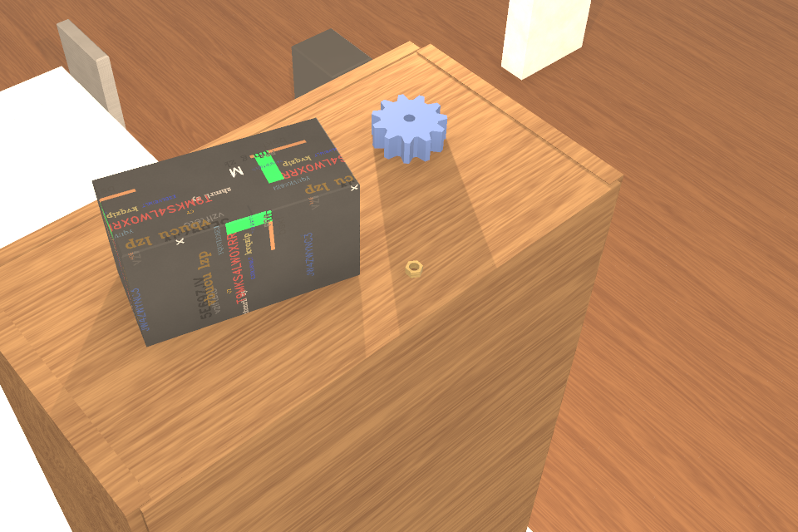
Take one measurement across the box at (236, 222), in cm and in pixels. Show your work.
Physical size ≈ 9.8 cm
Endpoints: (215, 146), (261, 308)
Apparent size = √((261 − 215)² + (308 − 146)²) = 168 px
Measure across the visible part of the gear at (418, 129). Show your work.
Physical size ≈ 5.0 cm
Endpoints: (371, 129), (445, 129)
Apparent size = 445 − 371 = 74 px
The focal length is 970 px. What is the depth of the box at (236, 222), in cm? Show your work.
Distance = focal length × physical size ÷ apparent size = 970 × 9.8 ÷ 168 = 56.6 cm
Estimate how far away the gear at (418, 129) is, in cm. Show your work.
Distance = focal length × physical size ÷ apparent size = 970 × 5.0 ÷ 74 = 65.5 cm
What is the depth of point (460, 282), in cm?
59.3
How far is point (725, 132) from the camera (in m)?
3.012
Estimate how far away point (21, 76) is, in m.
3.099
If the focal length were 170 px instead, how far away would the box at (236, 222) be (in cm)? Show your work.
Distance = focal length × physical size ÷ apparent size = 170 × 9.8 ÷ 168 = 9.9 cm
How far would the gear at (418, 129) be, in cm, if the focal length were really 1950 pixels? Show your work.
Distance = focal length × physical size ÷ apparent size = 1950 × 5.0 ÷ 74 = 131.8 cm
